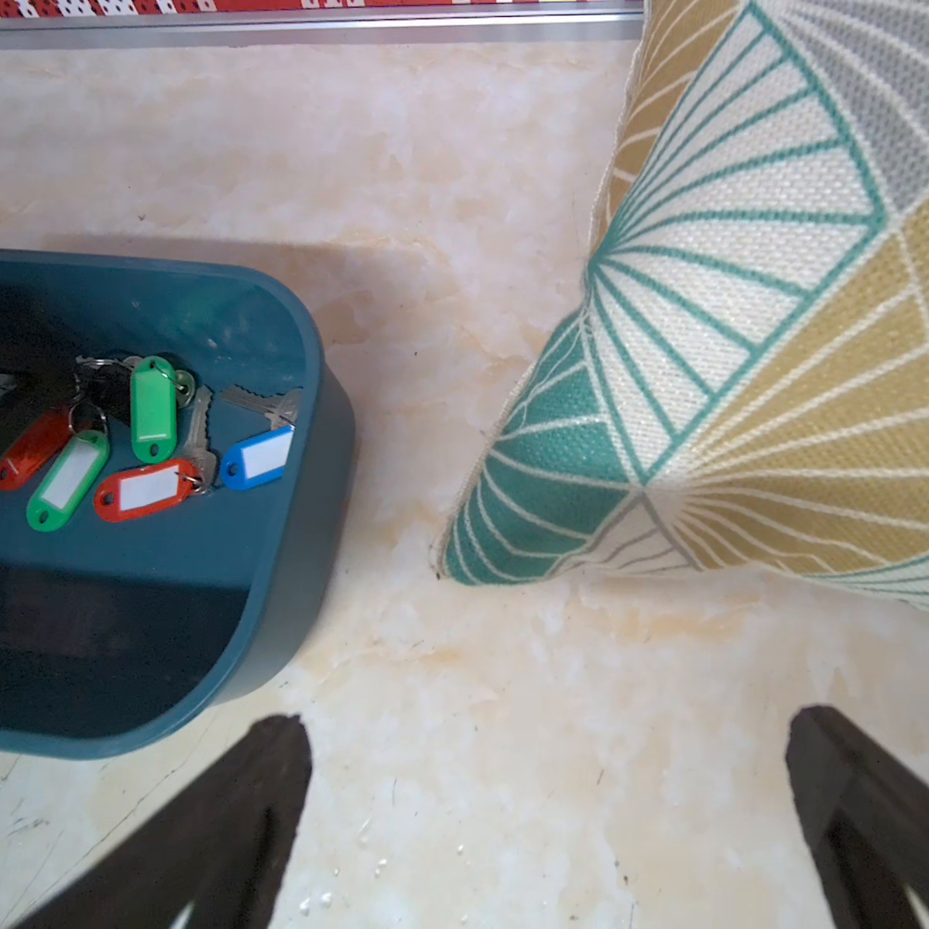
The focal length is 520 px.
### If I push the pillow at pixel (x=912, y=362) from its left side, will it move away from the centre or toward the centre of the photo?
Away from the centre.

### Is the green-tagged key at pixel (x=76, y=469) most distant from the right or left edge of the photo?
Right.

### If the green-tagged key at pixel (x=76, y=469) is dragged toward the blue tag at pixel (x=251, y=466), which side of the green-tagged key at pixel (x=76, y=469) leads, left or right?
Right.

